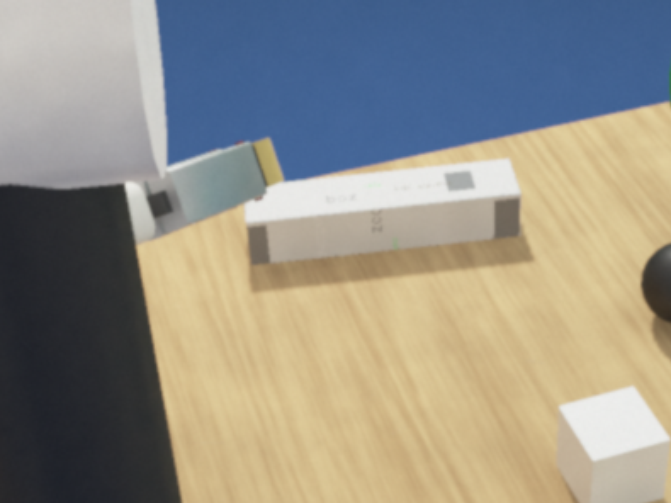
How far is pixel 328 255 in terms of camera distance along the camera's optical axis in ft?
3.65

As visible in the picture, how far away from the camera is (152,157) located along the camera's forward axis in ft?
1.02

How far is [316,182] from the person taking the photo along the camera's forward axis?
1.12m

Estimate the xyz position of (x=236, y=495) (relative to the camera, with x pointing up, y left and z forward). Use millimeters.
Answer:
(-148, 60, 928)

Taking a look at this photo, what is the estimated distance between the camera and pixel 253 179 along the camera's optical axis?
0.72 meters

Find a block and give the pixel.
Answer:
(612, 452)

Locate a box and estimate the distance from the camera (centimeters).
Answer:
(384,211), 109.3 centimeters

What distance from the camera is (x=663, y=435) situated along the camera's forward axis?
2.879ft

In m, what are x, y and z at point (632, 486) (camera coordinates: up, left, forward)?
(-0.138, -0.175, 0.889)

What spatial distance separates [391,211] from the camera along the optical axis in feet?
3.59

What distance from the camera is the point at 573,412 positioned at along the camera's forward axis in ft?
2.95

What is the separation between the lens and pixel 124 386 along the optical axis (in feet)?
1.20
